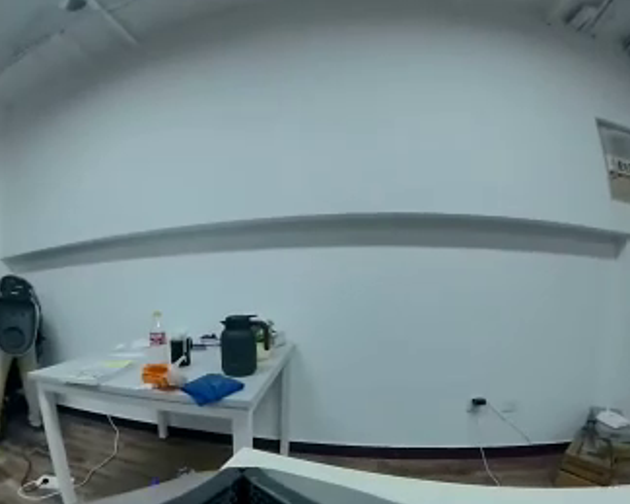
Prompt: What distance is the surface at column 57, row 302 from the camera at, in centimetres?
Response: It's 187.2cm away.

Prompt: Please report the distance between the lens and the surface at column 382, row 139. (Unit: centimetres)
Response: That's 171.5cm.

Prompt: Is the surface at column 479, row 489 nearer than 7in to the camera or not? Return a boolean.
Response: False

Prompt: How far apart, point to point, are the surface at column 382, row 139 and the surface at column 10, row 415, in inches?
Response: I get 140.4in.

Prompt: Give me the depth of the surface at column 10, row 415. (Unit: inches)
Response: Roughly 56.2in from the viewpoint.

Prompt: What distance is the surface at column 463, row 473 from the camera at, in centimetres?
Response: It's about 136.7cm away.

